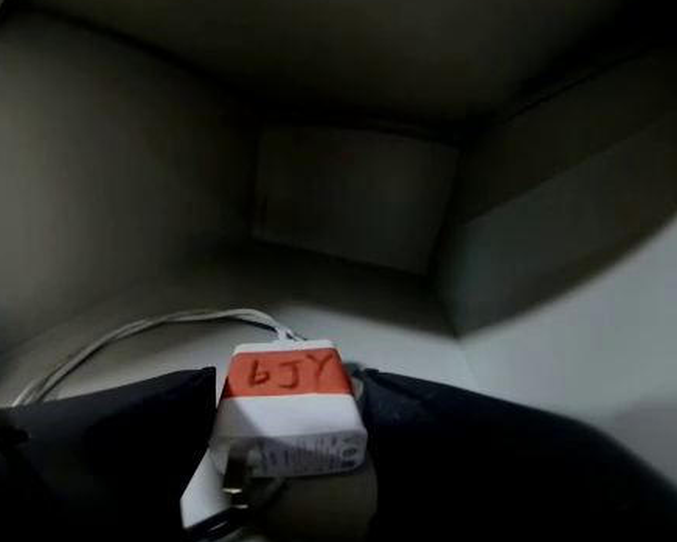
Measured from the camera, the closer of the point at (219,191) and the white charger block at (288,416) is the white charger block at (288,416).
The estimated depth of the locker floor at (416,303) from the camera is 0.268 m.
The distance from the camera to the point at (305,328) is 0.186 m.
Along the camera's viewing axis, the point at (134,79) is 0.098 m out.
